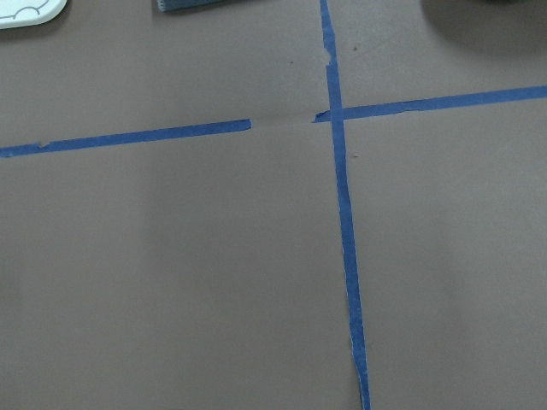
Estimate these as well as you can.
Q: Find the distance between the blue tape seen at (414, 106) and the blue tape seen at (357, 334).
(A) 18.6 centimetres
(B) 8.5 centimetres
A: (A)
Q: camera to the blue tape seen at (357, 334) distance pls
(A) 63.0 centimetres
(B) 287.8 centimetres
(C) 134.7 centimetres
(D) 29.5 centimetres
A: (D)
